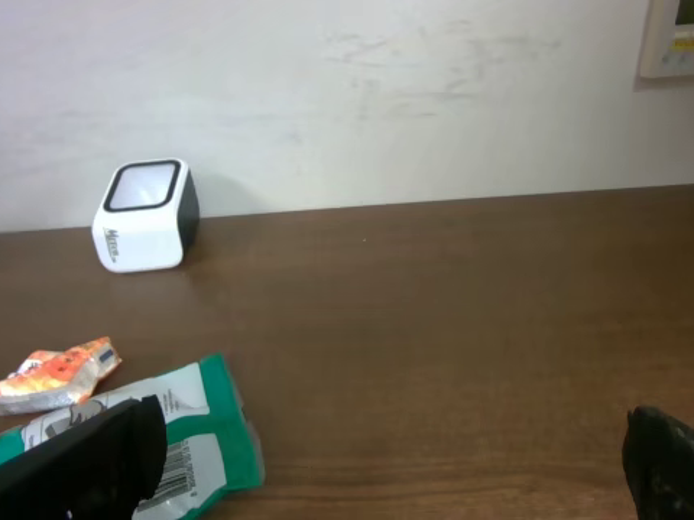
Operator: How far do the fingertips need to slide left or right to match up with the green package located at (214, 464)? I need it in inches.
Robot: 3.9 inches to the left.
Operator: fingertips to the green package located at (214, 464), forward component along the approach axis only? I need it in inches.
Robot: 4.9 inches.
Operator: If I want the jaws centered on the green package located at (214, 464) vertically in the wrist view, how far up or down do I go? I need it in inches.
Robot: 6.0 inches down.
